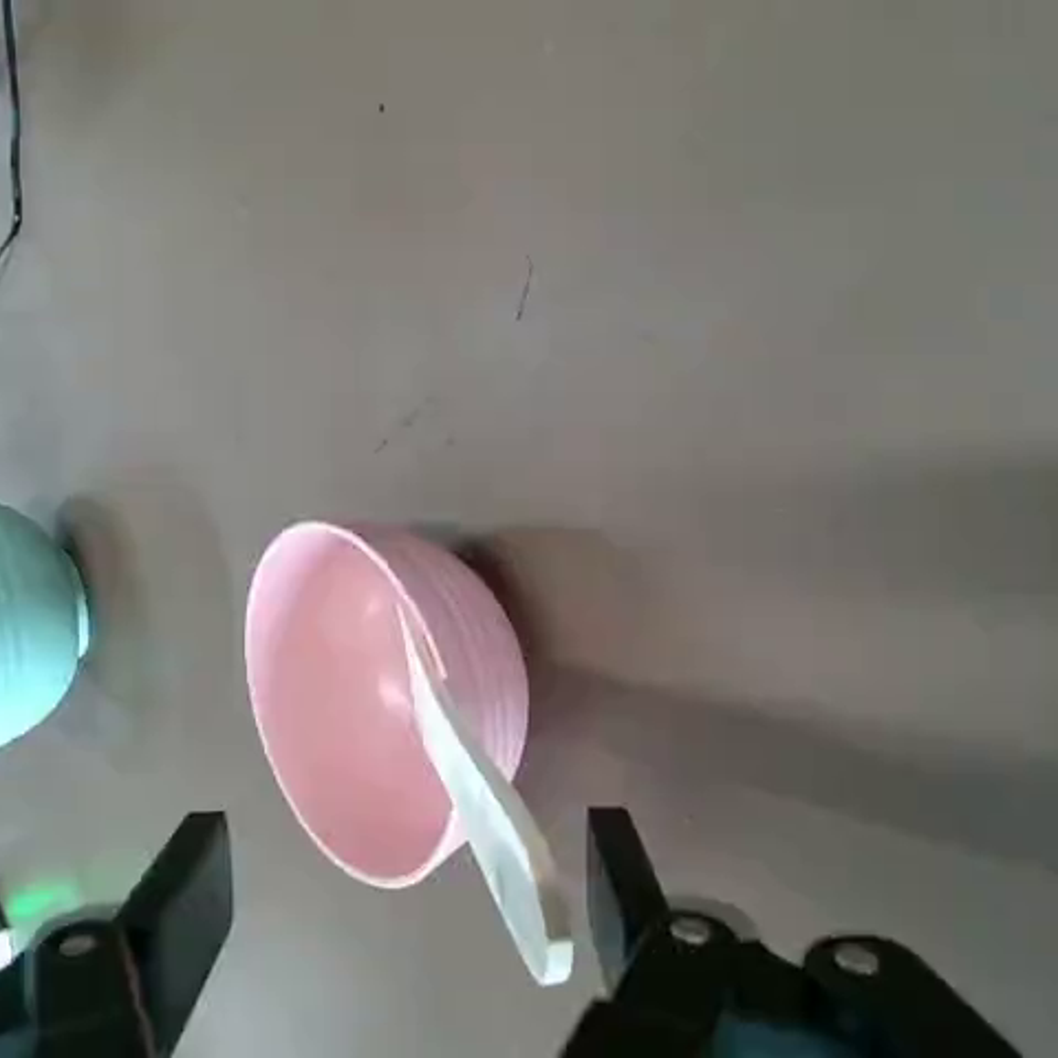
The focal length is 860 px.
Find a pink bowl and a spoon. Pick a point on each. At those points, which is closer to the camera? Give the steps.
Pink bowl: at (329, 677), depth ≈ 32.9 cm
Spoon: at (510, 847), depth ≈ 16.7 cm
Compare the depths: 16.7 < 32.9
Closer to the camera: spoon
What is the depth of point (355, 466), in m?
0.350
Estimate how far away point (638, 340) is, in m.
0.239
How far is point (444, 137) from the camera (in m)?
0.285
